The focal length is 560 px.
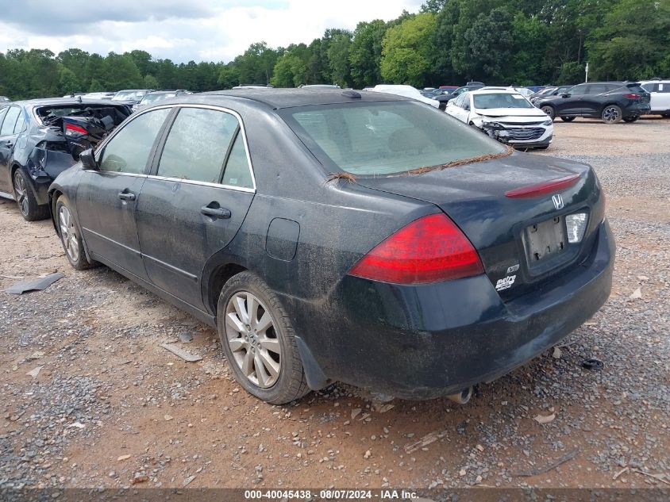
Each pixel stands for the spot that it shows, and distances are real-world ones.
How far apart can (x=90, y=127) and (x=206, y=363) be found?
18.0 feet

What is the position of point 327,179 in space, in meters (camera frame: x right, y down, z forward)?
(-0.04, -0.34, 2.64)

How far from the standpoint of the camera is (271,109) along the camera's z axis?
122 inches

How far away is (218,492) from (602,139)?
58.0ft

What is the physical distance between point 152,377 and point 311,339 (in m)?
1.39

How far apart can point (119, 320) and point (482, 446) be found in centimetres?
292

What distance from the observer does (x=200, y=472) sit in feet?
8.53

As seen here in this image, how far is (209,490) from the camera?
8.16 feet

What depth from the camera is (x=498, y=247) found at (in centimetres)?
237

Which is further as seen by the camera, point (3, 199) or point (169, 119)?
point (3, 199)

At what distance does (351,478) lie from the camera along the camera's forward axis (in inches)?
98.8

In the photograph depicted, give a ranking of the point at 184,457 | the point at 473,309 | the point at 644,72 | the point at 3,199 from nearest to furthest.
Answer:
the point at 473,309
the point at 184,457
the point at 3,199
the point at 644,72

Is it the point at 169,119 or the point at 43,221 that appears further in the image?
the point at 43,221

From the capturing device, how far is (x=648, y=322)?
3854mm

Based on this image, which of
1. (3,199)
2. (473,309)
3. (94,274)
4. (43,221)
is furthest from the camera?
(3,199)

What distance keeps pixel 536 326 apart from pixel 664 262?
3.33 m

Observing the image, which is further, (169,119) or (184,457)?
(169,119)

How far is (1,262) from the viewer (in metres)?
6.01

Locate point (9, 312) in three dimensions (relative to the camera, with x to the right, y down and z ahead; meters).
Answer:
(-2.65, 0.50, 4.54)

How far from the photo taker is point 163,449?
2.77 metres

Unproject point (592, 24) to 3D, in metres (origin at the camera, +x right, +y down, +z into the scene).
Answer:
(32.92, -29.01, 71.10)

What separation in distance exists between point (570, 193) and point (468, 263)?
0.85m

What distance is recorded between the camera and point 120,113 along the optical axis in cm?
873
